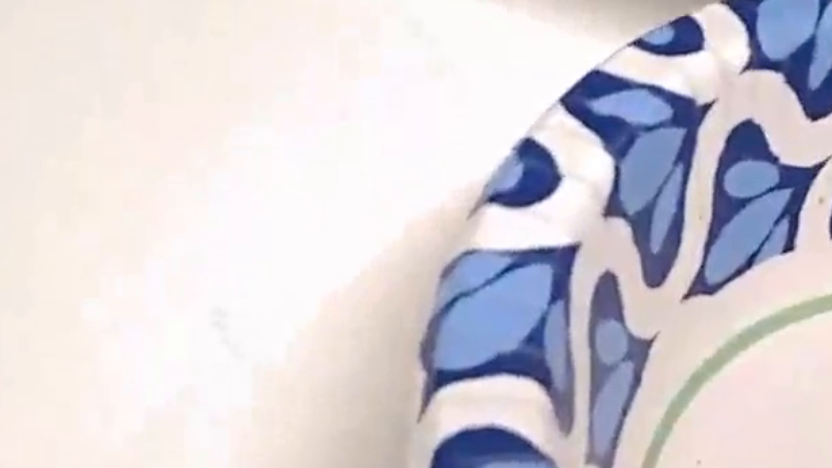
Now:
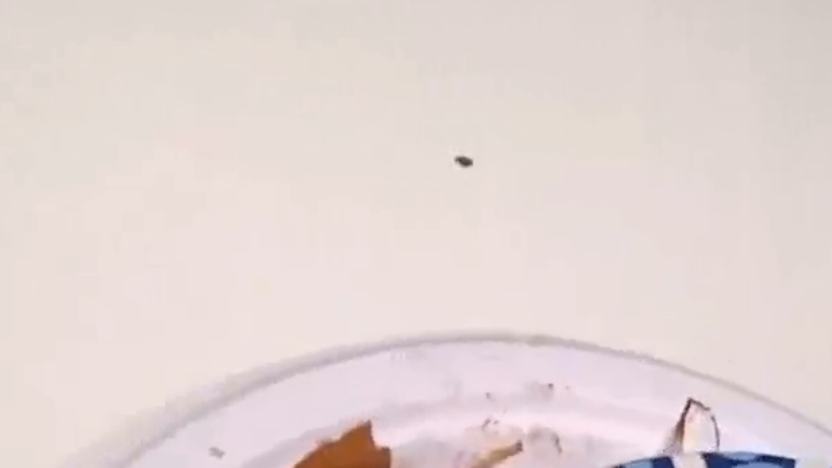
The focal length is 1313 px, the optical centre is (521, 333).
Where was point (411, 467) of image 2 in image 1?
out of view
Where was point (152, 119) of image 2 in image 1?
out of view
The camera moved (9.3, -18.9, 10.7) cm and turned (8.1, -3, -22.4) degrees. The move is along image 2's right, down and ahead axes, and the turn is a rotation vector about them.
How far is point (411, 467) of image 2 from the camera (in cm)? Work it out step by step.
Match in image 1: out of view, so can't triangulate
Depth by eye ≈ 26.1 cm
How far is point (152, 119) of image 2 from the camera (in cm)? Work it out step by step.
Match in image 1: out of view, so can't triangulate
Depth by eye ≈ 30.1 cm
